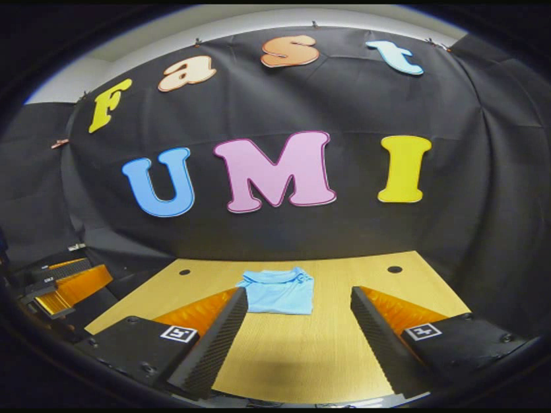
**Please tell me whether the spot at pixel x=275, y=146 or the spot at pixel x=182, y=322 is farther from the camera.**
the spot at pixel x=275, y=146

**Pick the farther one: the spot at pixel x=136, y=152 or the spot at pixel x=210, y=282.**
the spot at pixel x=210, y=282

**Find the distance between the spot at pixel x=328, y=231 and the camera. [m] Round it.**
0.77 m

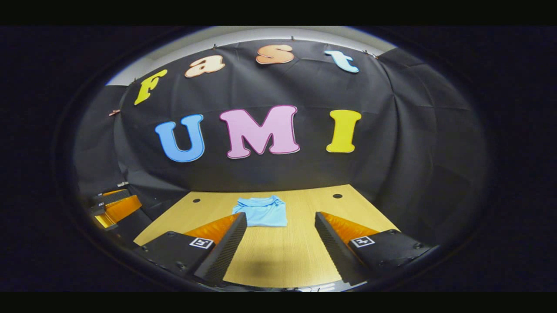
**Please tell me whether the spot at pixel x=316, y=118 or the spot at pixel x=324, y=189 is farther from the camera.**
the spot at pixel x=324, y=189

**Find the distance between the spot at pixel x=281, y=175 and the camera. [m] Round it.**
0.80 m

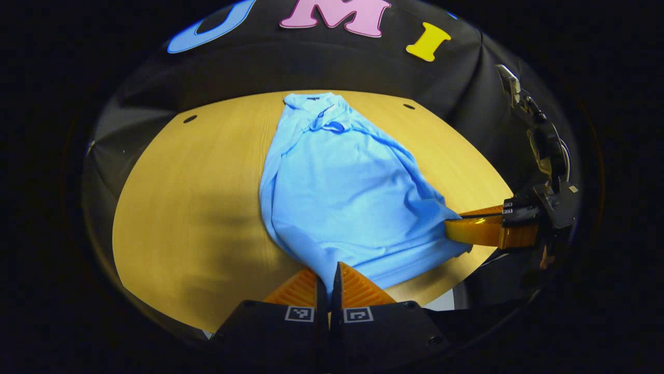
**Please tell me whether the spot at pixel x=280, y=118 or the spot at pixel x=459, y=249 is farther from the camera.**
the spot at pixel x=280, y=118

**Find the distance between the spot at pixel x=286, y=114 and the camera. [m] Round it.**
0.36 m

